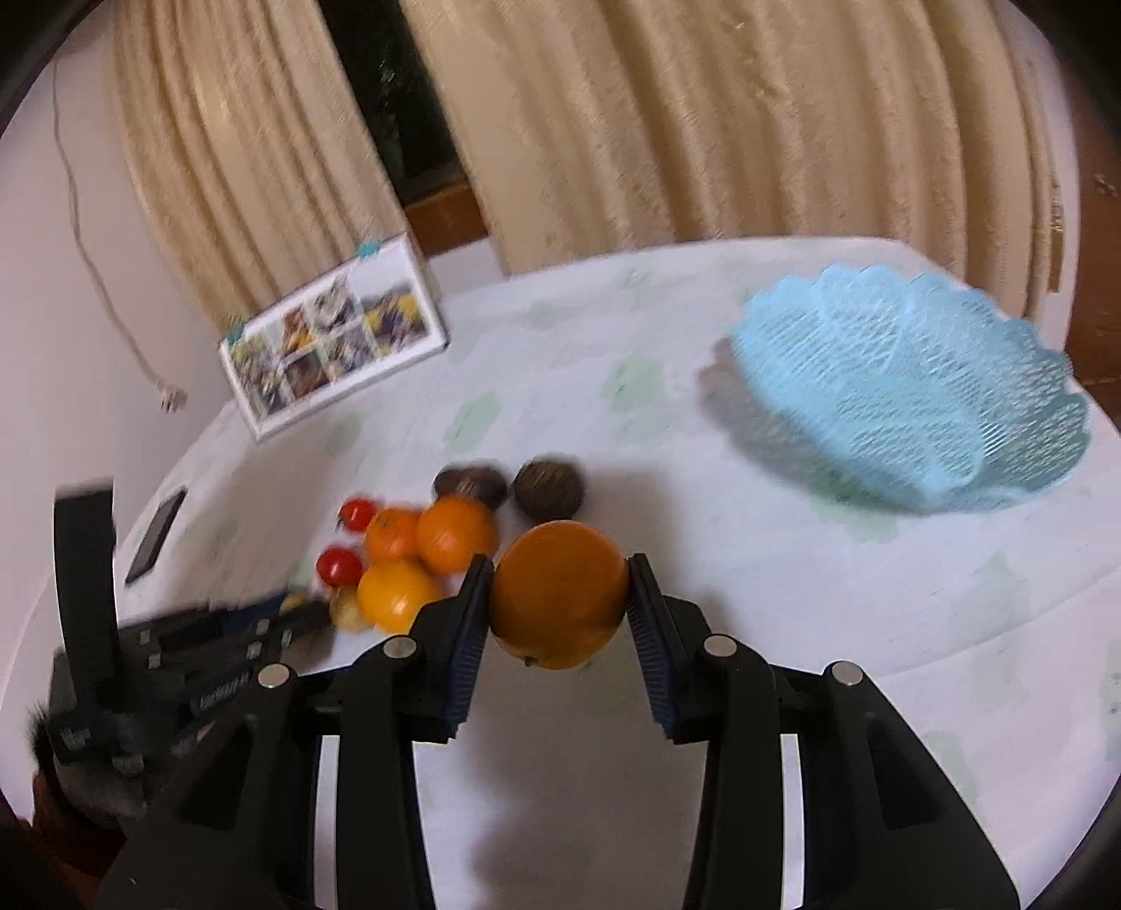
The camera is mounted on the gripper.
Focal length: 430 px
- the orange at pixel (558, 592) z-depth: 10 centimeters.
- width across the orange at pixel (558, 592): 3 centimeters.
